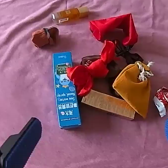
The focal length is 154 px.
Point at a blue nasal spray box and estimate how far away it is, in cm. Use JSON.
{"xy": [66, 89], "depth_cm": 32.9}
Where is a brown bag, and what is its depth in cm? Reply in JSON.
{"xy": [116, 66], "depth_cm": 39.0}
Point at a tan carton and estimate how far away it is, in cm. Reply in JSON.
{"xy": [108, 105], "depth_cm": 34.1}
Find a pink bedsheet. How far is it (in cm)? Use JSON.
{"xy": [2, 8], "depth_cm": 44.5}
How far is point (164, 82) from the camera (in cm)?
43.8
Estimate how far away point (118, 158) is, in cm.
32.6
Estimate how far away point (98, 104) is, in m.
0.339
